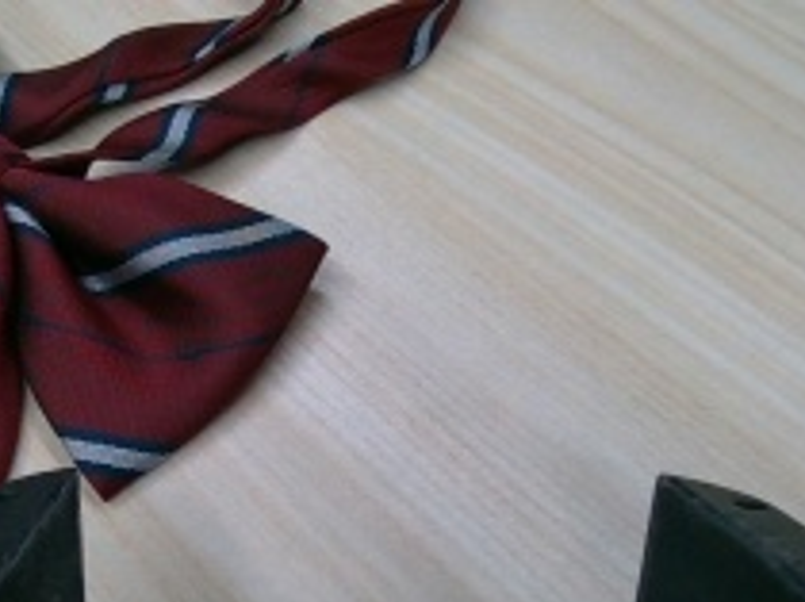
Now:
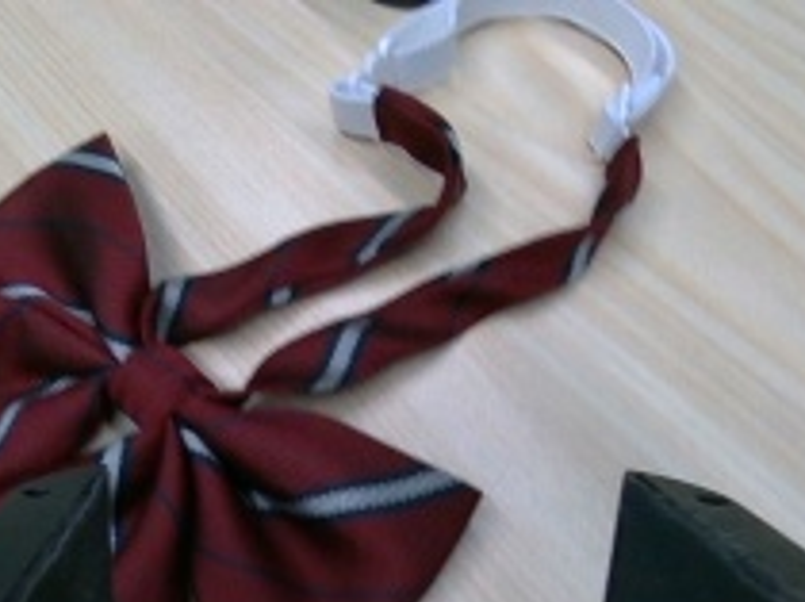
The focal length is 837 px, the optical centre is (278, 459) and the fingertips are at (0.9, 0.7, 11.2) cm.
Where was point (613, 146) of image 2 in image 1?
out of view
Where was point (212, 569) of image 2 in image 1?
[42, 337]
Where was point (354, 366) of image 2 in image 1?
[192, 137]
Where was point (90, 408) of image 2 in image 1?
out of view
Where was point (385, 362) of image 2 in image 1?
[229, 145]
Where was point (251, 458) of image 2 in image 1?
[80, 222]
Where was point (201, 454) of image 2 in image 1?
[26, 225]
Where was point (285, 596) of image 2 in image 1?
[124, 362]
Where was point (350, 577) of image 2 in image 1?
[192, 336]
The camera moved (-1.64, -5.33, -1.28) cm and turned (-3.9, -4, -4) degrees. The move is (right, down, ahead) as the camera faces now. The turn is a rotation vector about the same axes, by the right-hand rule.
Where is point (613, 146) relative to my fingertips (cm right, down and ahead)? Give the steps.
Match in image 1: out of view, so can't triangulate
Depth ≈ 18.6 cm
Right of the camera = (x − centre x) × depth ÷ focal length = (613 − 278) × 18.6 ÷ 837 = 7.4 cm
Down from the camera = (y − centre y) × depth ÷ focal length = (146 − 459) × 18.6 ÷ 837 = -7.0 cm
From the fingertips = (right, down, depth) − fingertips = (7.4, -7.0, 18.6) − (0.9, 0.7, 11.2) = (6.5, -7.7, 7.4) cm
Between the fingers? no
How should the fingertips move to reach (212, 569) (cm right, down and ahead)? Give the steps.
Match in image 1: (42, 337)
Lens distortion: small
With the camera's turn undone = (42, 337) rotated by (3.9, 4, 4) degrees = (112, 267)
Parallax in y = 267 − 569 = -302 px
Pixels from centre = 267 − 459 = -192 px
Depth = (focal length × move down − pixels from centre × move ahead) ÷ parallax = (837 × (-5.33) − (-192) × (-1.28)) ÷ (-302) = (-4461.21 − 245.76) ÷ (-302) = -4706.97 ÷ (-302) = 15.6 cm
Right of the camera = (x − centre x) × depth ÷ focal length = (212 − 278) × 15.6 ÷ 837 = -1.2 cm
Down from the camera = (y − centre y) × depth ÷ focal length = (569 − 459) × 15.6 ÷ 837 = 2.1 cm
From the fingertips = (right, down, depth) − fingertips = (-1.2, 2.1, 15.6) − (0.9, 0.7, 11.2) = (-2.1, 1.4, 4.4) cm
Between the fingers? no
